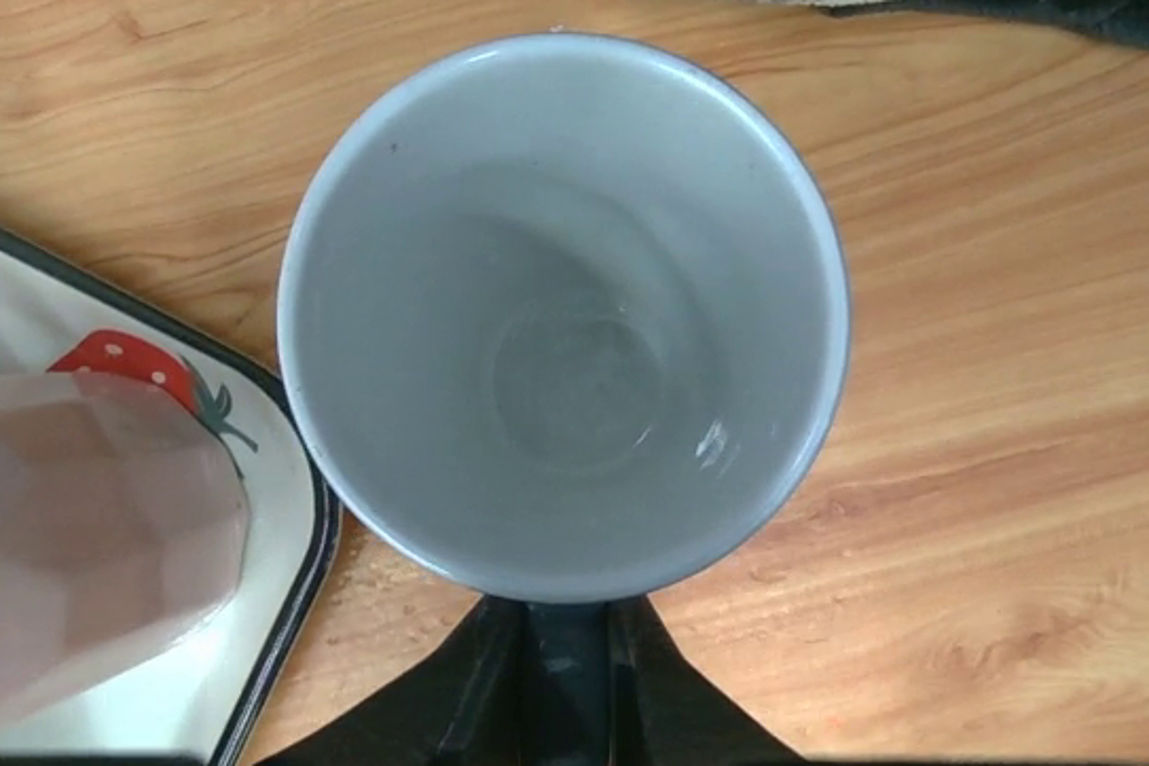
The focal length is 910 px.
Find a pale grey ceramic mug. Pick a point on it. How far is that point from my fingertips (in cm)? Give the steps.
Where the fingertips would meet: at (569, 605), depth ≈ 14.9 cm
Pale grey ceramic mug: at (563, 301), depth ≈ 14.4 cm
Forward = object depth − fingertip depth = 14.4 − 14.9 = -0.5 cm
Right of the fingertips ≈ -0.1 cm
Down from the fingertips ≈ -4.9 cm
Total distance = √(forward² + right² + down²) = √((-0.5)² + (-0.1)² + (-4.9)²) = 4.9 cm
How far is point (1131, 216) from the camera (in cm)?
25.1
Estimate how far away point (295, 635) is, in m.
0.259
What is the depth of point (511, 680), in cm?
11.0
